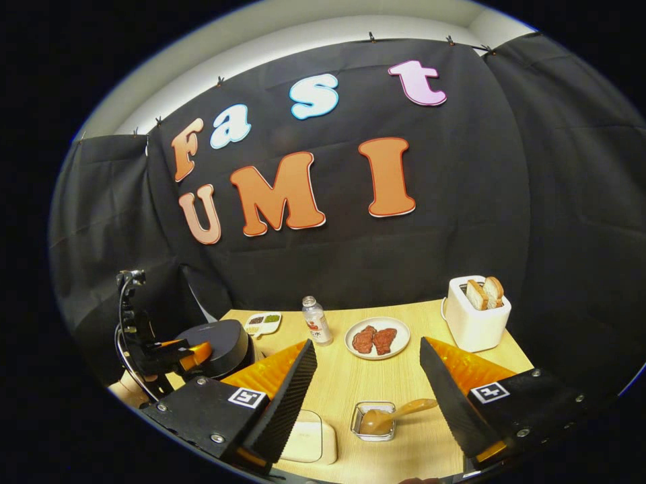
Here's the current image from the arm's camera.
Let me know the depth of pixel (404, 341).
=> 509 mm
quick q: pixel (544, 213) under 300 mm from the cam?
=> no
Estimate the depth separation of pixel (348, 88) relative to pixel (313, 392).
=> 186 mm
Can you tell if pixel (493, 345) is more than 180 mm away from the camera?
=> yes
Depth to pixel (465, 124), please.
=> 522 mm
Give me the range from the camera to pixel (520, 121).
=> 415 mm
How much distance lies between pixel (465, 124) and pixel (520, 121), point to point?
=> 268 mm
